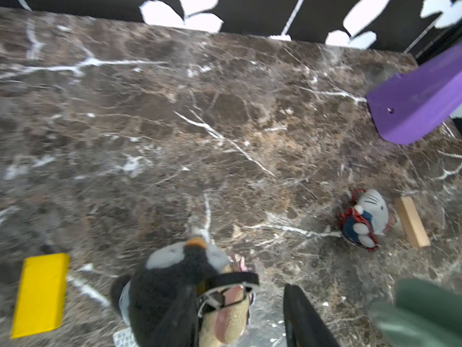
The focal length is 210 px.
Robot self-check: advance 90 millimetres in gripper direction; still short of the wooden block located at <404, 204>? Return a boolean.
true

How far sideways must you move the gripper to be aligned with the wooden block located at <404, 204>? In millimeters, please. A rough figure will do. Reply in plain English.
Seen from the wrist camera, the wooden block located at <404, 204> is offset from the fingertips by 271 millimetres right.

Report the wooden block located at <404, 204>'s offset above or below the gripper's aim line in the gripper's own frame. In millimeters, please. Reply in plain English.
The up/down move of the end effector in its own frame that lines it up with the wooden block located at <404, 204> is 112 millimetres down.

